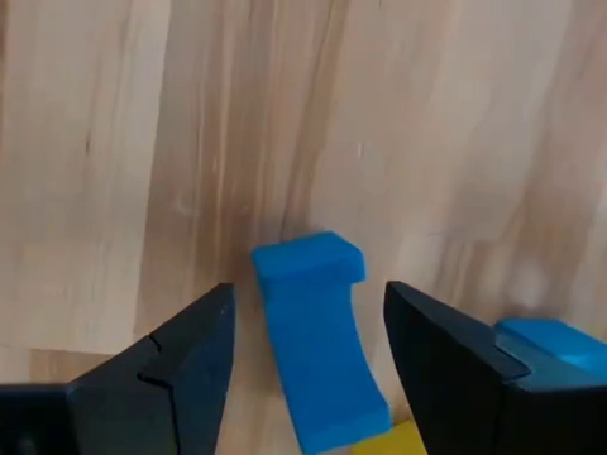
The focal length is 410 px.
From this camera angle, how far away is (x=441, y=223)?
0.497ft

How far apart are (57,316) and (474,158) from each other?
6.00 inches

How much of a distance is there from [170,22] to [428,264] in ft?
0.389

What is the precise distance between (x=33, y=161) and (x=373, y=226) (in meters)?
0.111

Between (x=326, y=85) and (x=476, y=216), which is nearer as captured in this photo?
(x=326, y=85)

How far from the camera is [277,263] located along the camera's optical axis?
0.402 feet

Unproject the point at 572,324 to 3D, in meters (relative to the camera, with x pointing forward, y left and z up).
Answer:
(0.174, -0.109, -0.039)

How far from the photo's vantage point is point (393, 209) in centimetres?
14.6

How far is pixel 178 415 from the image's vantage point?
6.1 cm

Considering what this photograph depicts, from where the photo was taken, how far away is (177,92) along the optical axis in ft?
0.404

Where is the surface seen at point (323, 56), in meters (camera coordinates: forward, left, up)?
(0.131, -0.006, 0.055)

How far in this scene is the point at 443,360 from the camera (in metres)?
0.078

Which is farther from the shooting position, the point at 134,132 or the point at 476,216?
the point at 476,216

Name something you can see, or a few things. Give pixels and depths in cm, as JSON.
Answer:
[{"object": "blue block", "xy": [309, 321], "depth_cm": 11.9}]

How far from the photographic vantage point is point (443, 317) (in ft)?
0.274

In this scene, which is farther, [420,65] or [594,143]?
[594,143]

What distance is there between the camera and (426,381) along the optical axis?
0.085m
